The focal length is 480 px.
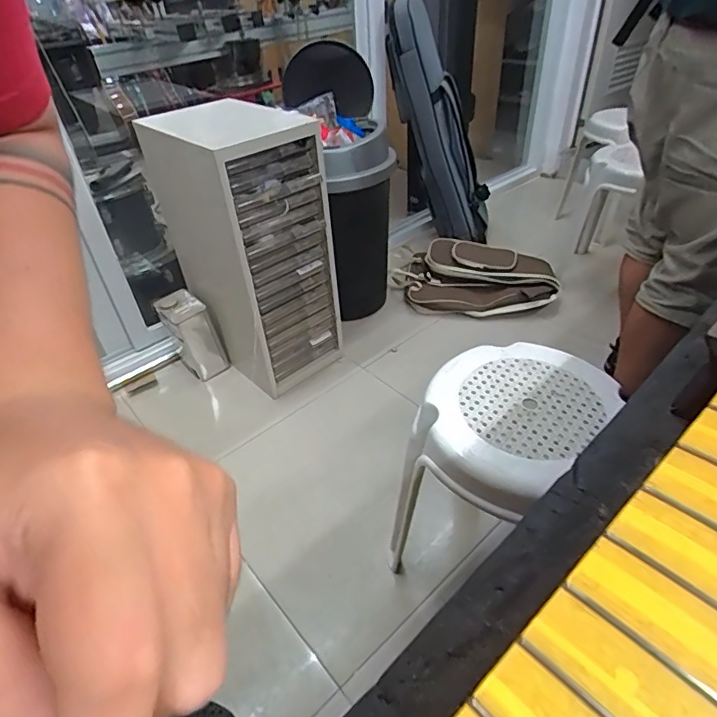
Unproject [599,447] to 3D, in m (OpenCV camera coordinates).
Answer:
(0.137, 0.050, 0.273)

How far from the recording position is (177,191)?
1279mm

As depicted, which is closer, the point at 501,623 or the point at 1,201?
the point at 501,623

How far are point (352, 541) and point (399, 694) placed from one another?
35.45 inches

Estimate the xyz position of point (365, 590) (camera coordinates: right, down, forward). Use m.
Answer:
(0.014, 0.463, 0.961)

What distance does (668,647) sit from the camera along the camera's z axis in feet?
0.43

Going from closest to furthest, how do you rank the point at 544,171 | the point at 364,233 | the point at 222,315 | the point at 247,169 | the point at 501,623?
the point at 501,623
the point at 247,169
the point at 222,315
the point at 364,233
the point at 544,171

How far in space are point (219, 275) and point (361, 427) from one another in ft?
1.87

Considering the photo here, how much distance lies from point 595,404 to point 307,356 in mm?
940

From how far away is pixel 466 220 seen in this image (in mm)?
1871

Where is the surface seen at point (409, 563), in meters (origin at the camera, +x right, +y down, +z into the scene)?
(0.106, 0.423, 0.992)

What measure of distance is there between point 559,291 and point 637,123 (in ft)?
2.19

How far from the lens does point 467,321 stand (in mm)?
1670

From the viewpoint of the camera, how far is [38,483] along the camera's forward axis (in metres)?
0.12

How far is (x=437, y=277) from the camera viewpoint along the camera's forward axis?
1752mm

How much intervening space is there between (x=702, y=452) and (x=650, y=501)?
3.3 cm

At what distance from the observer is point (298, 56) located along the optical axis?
1.43 metres

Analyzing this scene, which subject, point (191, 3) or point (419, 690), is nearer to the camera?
point (419, 690)

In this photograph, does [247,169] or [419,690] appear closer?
[419,690]

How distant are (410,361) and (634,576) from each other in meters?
1.47

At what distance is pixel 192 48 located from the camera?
1572mm

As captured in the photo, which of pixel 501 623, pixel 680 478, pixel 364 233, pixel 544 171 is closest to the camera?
pixel 680 478

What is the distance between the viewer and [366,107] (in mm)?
1473
